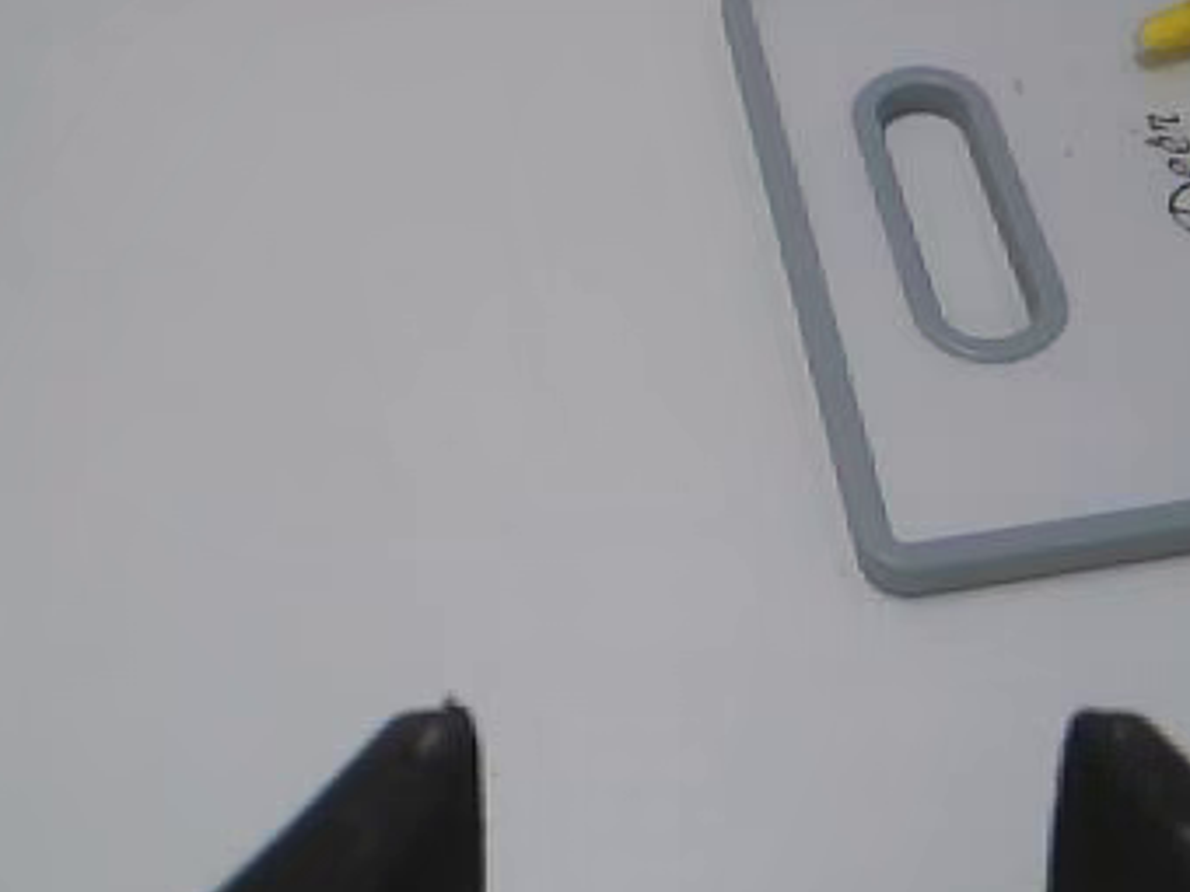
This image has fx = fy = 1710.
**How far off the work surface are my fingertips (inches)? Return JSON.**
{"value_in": 8.9}

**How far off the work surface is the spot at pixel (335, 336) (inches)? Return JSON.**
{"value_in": 0.0}

